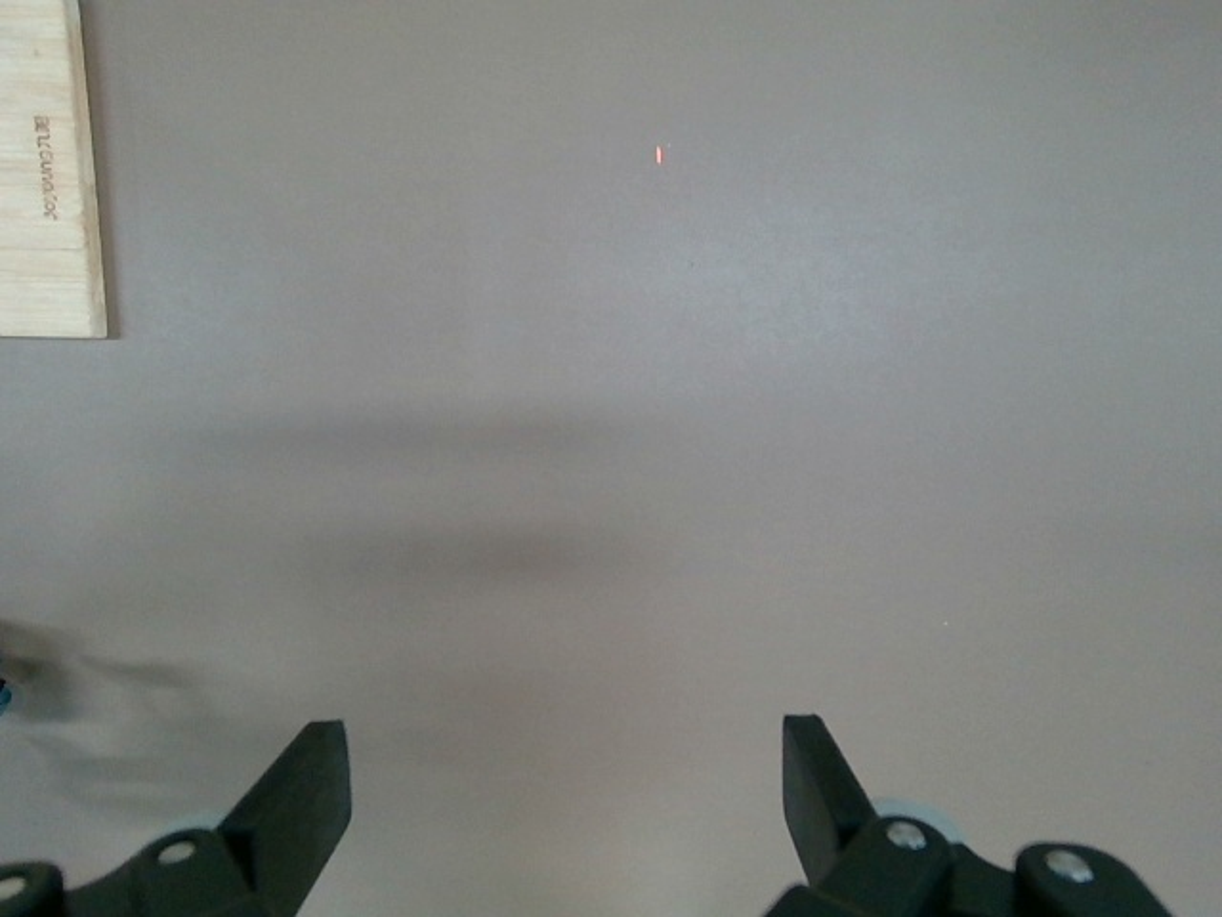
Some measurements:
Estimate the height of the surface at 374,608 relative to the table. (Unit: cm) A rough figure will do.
Its height is 0 centimetres.
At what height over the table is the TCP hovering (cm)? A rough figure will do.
The tips are 41 centimetres up.
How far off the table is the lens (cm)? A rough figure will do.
It's 56 centimetres up.
